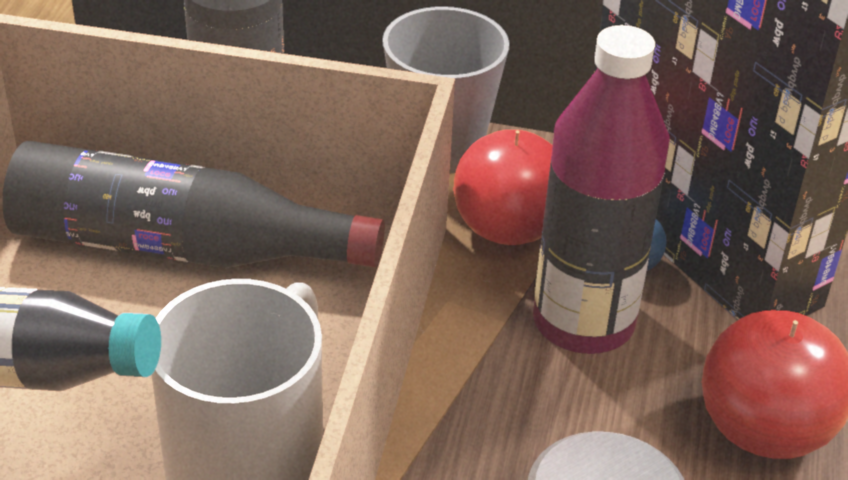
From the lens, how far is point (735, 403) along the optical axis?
0.777 m

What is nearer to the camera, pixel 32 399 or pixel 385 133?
pixel 32 399

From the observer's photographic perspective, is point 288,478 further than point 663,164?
No

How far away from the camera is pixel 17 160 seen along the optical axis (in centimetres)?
88.8

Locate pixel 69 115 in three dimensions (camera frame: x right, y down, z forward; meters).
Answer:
(-0.230, -0.081, 0.937)

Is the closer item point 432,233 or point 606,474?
point 606,474

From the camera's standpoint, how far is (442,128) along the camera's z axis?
2.775ft

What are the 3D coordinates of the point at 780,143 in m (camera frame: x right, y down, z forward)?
(0.199, -0.054, 0.805)

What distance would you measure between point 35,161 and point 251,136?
0.134m

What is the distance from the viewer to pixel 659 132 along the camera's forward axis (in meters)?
0.784

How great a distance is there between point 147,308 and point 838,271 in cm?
44.0

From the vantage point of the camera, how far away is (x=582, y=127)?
0.778 metres

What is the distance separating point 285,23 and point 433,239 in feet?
1.700

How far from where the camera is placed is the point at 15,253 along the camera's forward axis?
91.2 centimetres

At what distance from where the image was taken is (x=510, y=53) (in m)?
1.311

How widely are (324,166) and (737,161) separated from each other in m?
0.259

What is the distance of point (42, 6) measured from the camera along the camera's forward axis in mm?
2826
